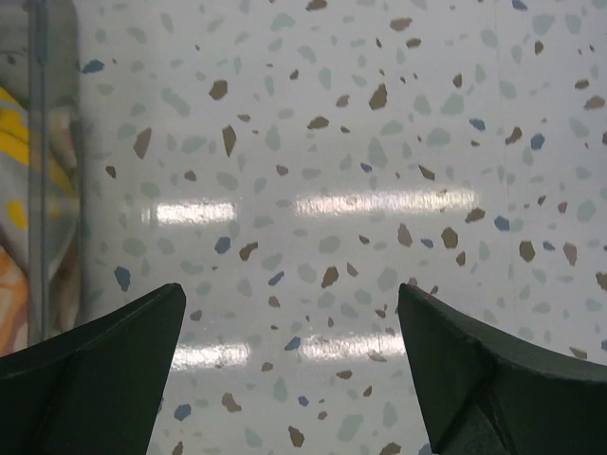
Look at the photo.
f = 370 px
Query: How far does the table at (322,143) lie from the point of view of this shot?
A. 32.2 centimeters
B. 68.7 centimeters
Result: A.
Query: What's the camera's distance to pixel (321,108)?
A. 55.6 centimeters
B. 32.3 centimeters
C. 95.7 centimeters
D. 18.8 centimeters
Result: B.
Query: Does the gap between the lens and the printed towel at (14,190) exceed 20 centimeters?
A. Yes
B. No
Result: A.
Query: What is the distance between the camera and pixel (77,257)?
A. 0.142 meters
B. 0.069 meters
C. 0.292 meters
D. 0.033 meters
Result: C.
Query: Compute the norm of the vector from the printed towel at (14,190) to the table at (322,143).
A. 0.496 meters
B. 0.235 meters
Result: B.
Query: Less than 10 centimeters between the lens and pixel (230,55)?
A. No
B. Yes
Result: A.
